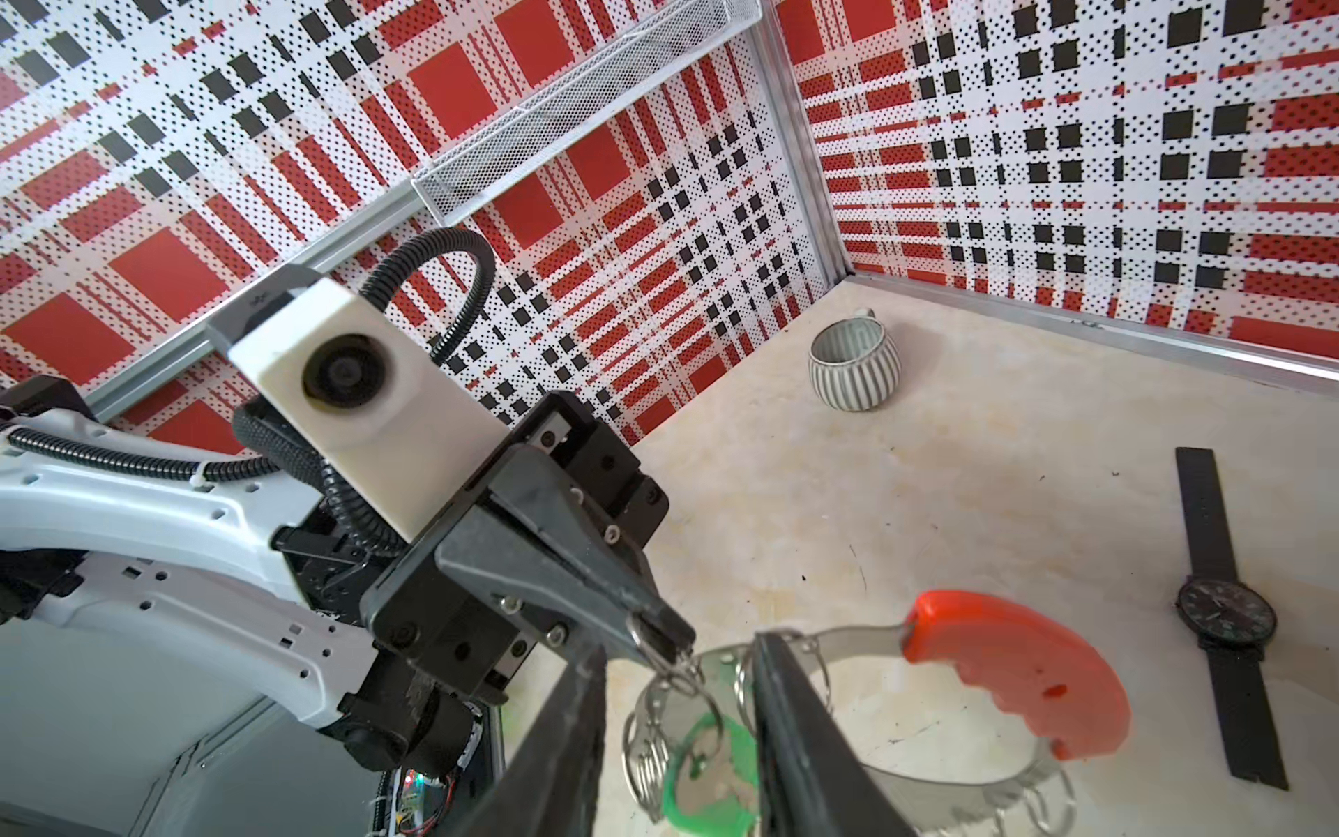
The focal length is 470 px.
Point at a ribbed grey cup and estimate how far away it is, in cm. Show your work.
Pixel: (839, 347)
Endpoints: (832, 324), (873, 406)
Apparent size = √((873 − 832)² + (406 − 324)²) = 92 px
True size ≈ 10.8 cm
Distance = focal length × true size / apparent size = 470 × 10.8 / 92 = 55.2 cm
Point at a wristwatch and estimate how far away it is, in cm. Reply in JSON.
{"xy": [1224, 612], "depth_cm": 28.9}
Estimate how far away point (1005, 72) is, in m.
0.460
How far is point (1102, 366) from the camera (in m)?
0.456
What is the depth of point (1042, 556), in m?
0.366
